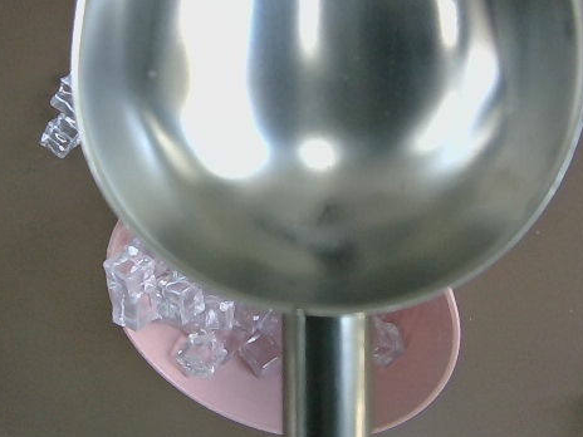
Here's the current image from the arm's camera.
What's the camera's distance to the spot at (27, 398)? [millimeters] 619 mm, roughly.
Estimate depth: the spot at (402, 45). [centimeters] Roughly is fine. About 12 cm from the camera.
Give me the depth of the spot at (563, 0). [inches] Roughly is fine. Somewhere near 5 in.
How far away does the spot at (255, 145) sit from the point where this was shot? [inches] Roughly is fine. The depth is 5 in.
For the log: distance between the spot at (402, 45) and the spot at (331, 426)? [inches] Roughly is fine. Straight line: 3 in.
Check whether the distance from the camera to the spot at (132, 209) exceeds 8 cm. Yes
